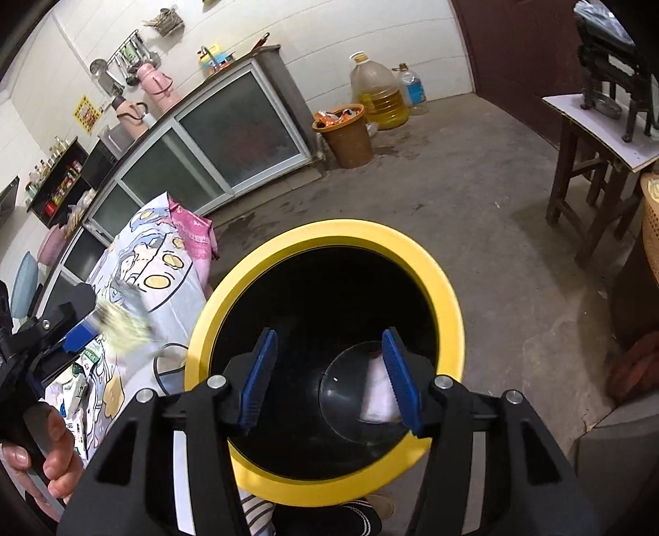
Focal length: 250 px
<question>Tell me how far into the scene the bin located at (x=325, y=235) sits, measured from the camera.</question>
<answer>The depth is 267 mm.</answer>
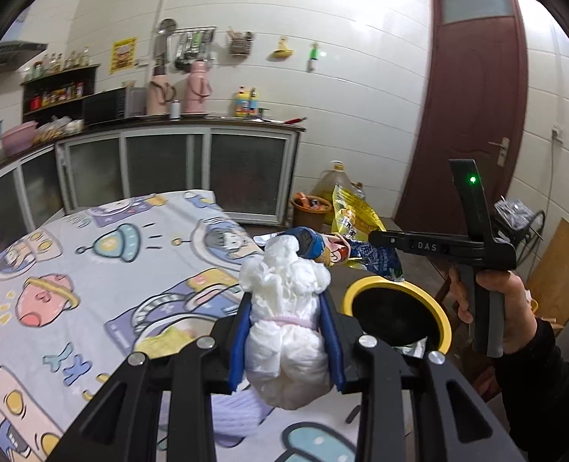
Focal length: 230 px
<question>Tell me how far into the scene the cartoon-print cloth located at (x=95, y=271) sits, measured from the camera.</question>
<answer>The depth is 343 mm.</answer>
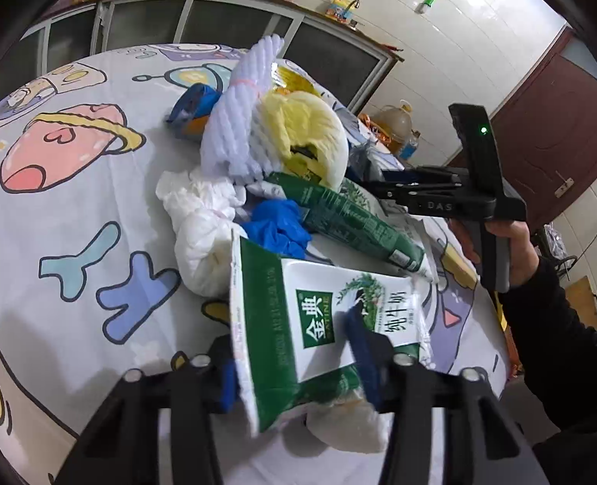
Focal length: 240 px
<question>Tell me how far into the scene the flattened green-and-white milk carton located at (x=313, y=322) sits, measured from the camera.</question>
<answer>The depth is 99 mm.</answer>
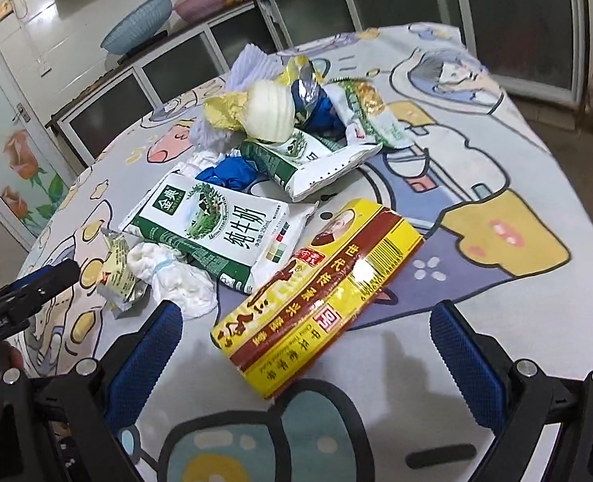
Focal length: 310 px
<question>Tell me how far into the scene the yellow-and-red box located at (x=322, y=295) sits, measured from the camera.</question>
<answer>The depth is 149 mm.</answer>
